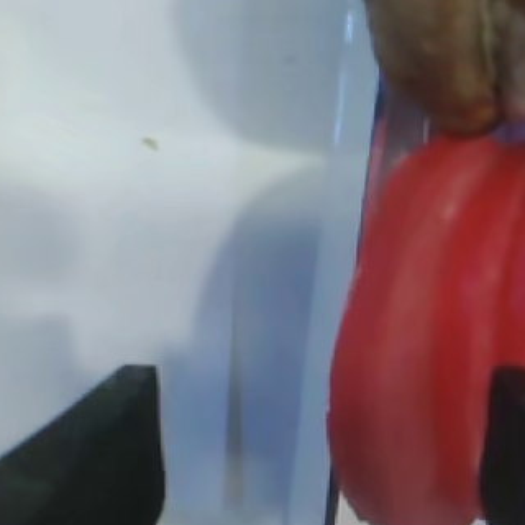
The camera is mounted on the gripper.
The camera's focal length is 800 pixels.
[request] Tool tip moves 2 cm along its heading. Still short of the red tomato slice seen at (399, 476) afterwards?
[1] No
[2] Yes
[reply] 1
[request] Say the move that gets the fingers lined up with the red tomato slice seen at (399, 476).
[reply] 1.3 cm right, then 1.6 cm down
